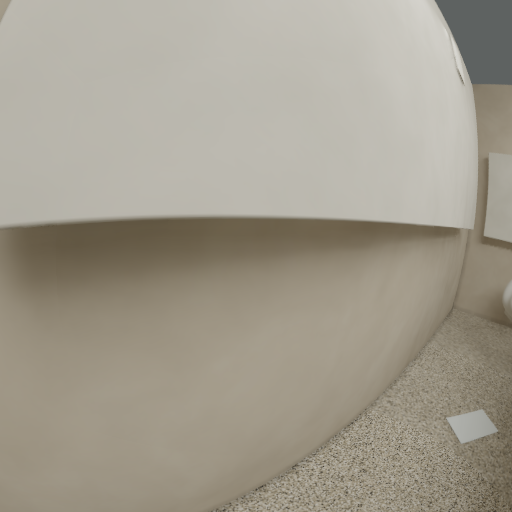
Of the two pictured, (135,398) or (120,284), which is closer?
(120,284)

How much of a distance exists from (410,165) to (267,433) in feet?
2.473

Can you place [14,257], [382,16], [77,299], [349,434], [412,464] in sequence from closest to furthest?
[14,257] < [77,299] < [382,16] < [412,464] < [349,434]

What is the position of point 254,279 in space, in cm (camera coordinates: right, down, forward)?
(-0.3, 4.0, 43.1)

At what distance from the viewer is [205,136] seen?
19.6 centimetres

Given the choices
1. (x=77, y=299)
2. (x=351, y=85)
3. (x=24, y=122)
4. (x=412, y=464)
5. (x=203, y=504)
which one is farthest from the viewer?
(x=412, y=464)

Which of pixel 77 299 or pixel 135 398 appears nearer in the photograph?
pixel 77 299

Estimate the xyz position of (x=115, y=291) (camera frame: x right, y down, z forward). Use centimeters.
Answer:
(-18.4, 4.6, 29.6)

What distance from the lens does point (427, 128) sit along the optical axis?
50.7cm

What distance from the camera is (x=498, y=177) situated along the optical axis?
1.665 m

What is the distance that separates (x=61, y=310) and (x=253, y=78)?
13.71 inches

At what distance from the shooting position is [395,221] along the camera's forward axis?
44.4 cm

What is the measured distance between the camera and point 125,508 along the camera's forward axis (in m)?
0.347

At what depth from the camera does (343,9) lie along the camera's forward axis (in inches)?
9.99

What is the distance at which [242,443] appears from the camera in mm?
527

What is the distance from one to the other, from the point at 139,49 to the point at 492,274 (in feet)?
10.595

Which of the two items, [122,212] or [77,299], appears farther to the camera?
[77,299]

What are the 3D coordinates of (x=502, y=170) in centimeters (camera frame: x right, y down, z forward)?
(250.8, -87.0, 161.1)

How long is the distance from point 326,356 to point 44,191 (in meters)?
0.695

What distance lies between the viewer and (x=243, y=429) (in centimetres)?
51.3

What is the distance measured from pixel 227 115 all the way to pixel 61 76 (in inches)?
5.76

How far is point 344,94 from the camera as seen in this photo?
0.942ft

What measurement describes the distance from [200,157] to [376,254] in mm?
636
